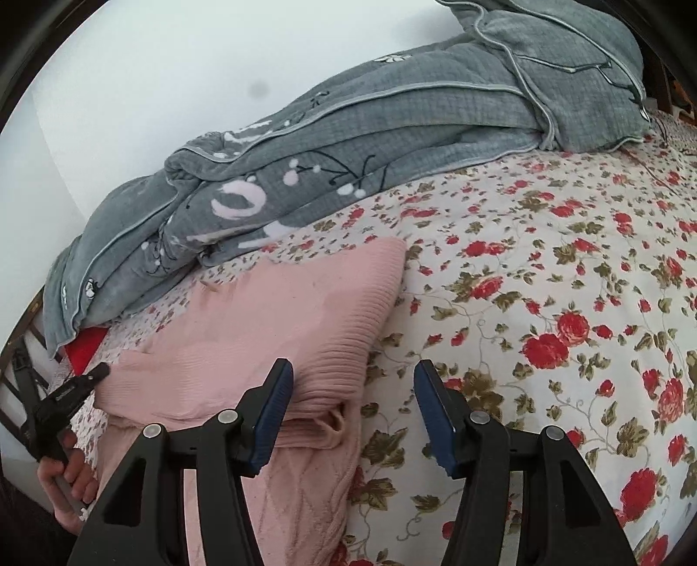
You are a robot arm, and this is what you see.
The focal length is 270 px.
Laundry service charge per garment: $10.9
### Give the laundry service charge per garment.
The laundry service charge is $10.9 per garment.

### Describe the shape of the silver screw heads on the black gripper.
Round

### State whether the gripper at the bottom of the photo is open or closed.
The gripper is open.

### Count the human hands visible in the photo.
One hand

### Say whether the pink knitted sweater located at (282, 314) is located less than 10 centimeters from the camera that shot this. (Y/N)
N

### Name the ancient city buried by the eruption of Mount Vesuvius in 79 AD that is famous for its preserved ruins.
Pompeii

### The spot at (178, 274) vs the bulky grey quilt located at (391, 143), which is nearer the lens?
The bulky grey quilt located at (391, 143)

